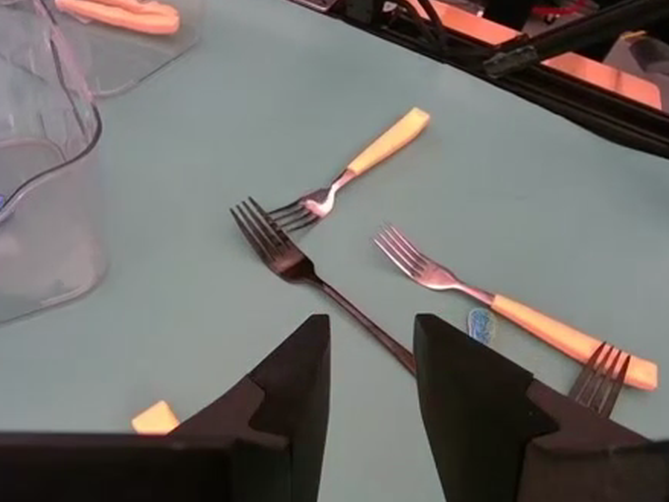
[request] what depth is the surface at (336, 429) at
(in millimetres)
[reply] 266 mm
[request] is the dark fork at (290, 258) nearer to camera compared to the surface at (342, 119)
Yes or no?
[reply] yes
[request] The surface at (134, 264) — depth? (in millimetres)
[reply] 304 mm
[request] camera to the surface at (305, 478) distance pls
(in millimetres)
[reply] 70 mm
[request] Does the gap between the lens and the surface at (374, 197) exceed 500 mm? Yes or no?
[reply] no
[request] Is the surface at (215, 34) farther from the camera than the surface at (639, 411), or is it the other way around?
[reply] the surface at (215, 34)
